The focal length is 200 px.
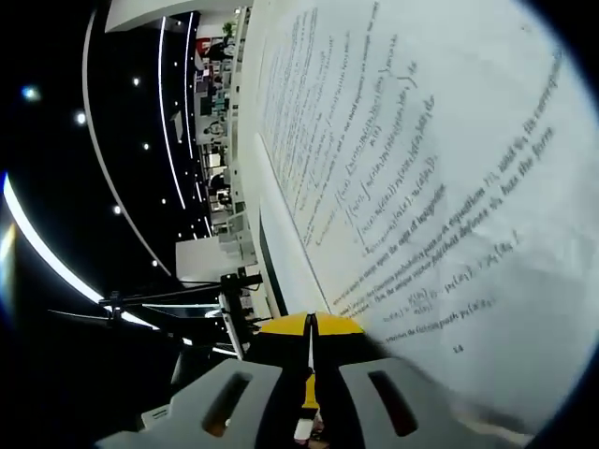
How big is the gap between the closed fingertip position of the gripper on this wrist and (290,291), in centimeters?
9.8

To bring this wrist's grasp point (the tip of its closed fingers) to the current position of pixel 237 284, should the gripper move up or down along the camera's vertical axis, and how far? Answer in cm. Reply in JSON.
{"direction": "down", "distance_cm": 12.4}

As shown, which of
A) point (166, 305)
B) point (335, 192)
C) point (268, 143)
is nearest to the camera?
point (335, 192)

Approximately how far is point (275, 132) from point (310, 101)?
0.076 meters

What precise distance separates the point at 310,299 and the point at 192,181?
6032 millimetres

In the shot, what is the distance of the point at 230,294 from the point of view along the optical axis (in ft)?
1.755

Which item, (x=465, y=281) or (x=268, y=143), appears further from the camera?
(x=268, y=143)

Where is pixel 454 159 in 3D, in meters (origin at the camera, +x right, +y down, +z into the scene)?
(0.029, -0.014, 0.029)

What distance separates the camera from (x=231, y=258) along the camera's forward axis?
13.830ft

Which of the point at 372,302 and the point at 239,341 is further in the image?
the point at 239,341

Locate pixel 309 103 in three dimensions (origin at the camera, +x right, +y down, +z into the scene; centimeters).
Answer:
(0.1, -6.4, 8.7)

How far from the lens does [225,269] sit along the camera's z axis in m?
4.129

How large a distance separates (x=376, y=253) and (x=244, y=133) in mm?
581

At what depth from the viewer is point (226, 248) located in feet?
12.626

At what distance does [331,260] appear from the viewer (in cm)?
9.7

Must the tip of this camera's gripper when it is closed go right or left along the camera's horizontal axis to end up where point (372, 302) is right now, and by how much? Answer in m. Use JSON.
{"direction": "right", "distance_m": 0.020}

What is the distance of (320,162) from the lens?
89mm

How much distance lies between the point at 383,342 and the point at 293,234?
0.108 m

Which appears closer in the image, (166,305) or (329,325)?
(329,325)

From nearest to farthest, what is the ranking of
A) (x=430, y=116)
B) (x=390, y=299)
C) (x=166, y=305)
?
(x=430, y=116) → (x=390, y=299) → (x=166, y=305)

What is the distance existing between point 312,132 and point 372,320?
9.1cm

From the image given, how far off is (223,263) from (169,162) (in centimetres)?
305.9

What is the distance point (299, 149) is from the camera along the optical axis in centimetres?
11.0

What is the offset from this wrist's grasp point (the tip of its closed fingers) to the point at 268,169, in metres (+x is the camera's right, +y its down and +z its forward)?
(-0.048, -0.127, 0.085)

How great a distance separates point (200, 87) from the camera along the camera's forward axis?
129.73 inches

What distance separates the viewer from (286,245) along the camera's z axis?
188 mm

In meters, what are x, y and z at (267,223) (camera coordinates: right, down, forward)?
(-0.062, -0.008, 0.299)
